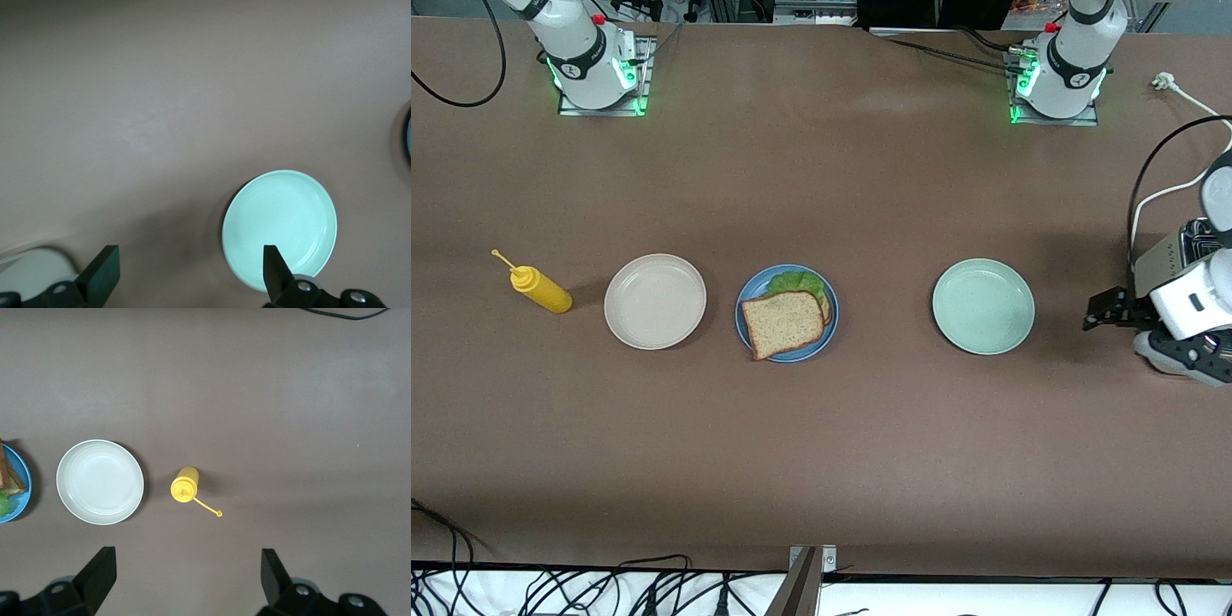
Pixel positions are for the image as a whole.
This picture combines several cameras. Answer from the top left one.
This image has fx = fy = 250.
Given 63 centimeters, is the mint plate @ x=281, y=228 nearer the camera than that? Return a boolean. true
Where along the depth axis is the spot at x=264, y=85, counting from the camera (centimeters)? 41.9 centimeters
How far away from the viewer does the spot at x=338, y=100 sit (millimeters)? 444 millimeters
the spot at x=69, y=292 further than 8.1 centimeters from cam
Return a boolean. true
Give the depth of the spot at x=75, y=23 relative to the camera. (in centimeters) 36.5 centimeters
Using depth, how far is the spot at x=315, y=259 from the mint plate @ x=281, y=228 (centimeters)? 8.4 centimeters
